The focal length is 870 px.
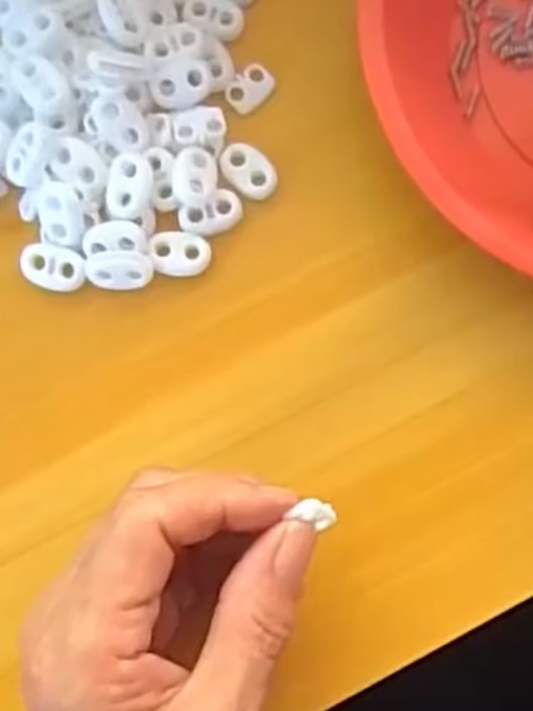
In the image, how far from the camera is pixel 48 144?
0.302m

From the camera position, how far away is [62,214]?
0.298 meters

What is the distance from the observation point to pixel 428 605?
297mm

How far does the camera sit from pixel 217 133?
0.310 meters

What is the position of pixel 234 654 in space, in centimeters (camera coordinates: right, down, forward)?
(-0.9, 8.1, 23.3)

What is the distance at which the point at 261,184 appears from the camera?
31.0cm

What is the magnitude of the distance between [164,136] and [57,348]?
83 millimetres

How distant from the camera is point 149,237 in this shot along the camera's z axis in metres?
0.306

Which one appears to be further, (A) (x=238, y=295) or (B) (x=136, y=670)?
(A) (x=238, y=295)

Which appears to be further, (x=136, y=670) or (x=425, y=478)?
(x=425, y=478)

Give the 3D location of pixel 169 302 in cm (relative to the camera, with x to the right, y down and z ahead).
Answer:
(-3.4, -1.9, 30.7)

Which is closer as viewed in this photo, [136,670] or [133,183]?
[136,670]

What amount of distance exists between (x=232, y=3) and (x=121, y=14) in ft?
0.134

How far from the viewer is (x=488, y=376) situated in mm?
306

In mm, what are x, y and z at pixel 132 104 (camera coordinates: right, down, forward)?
(-46, -87, 307)

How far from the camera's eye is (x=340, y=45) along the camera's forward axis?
0.319 metres

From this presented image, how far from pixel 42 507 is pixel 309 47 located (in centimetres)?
19.0

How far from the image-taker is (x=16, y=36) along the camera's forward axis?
30.5 centimetres

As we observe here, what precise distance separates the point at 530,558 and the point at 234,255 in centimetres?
15.0

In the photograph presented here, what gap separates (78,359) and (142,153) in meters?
0.075
